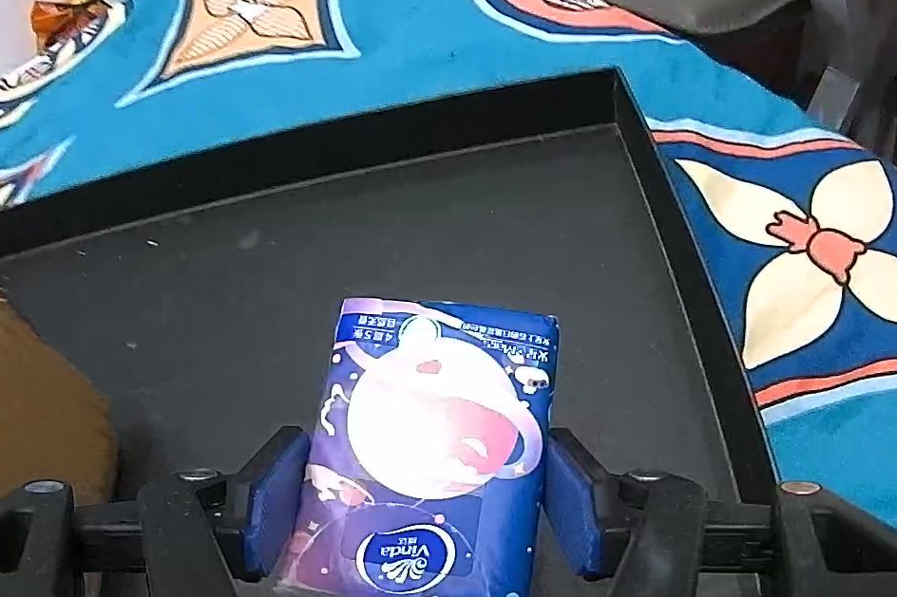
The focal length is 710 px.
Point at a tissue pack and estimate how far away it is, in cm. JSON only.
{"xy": [423, 475], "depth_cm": 12.0}
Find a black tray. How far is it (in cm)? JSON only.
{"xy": [191, 282], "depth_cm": 30.9}
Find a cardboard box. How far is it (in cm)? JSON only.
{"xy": [27, 419], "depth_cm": 18.9}
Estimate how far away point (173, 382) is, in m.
0.275
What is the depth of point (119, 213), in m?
0.338
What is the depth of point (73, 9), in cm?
114.0
